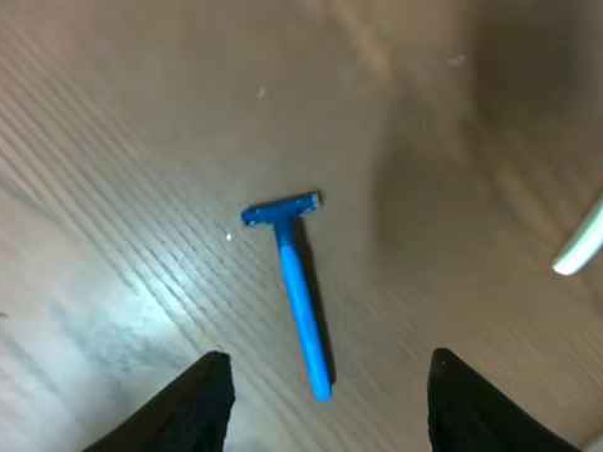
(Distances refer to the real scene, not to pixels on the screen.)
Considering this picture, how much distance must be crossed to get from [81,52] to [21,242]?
113mm

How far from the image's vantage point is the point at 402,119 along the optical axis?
226mm

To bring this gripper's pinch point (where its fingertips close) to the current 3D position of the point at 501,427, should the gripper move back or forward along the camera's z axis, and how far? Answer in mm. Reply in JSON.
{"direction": "back", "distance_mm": 32}

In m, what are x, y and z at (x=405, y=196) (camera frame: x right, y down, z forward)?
(0.059, -0.017, 0.230)

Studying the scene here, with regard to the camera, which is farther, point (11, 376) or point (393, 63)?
point (11, 376)

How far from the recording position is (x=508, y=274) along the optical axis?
0.759 ft

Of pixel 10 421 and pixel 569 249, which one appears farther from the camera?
pixel 10 421

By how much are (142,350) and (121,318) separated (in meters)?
0.023

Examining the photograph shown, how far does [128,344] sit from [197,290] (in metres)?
0.052

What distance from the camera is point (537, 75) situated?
0.222m

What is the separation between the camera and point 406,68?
22.4 centimetres

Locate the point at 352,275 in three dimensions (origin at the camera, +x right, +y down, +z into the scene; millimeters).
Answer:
(30, 29, 234)

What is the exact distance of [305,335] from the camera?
22.9 centimetres

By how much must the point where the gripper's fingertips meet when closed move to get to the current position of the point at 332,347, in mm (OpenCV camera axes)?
(15, 37, 143)

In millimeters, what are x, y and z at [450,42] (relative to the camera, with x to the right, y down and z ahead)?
(83, -102, 222)

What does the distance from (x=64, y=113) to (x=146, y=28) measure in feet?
0.216

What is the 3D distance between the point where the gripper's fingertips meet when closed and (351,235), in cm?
14.2

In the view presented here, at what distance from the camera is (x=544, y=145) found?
0.738 feet

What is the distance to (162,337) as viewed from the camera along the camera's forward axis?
0.240 m

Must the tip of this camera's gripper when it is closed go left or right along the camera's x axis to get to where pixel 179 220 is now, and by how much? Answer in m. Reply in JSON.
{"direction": "left", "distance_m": 0.073}

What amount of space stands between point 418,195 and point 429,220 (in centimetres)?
1.6

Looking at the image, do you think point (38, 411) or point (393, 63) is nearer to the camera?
point (393, 63)

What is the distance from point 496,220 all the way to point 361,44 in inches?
4.95

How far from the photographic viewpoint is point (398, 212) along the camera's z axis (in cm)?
23.1

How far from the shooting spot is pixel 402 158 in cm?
22.8
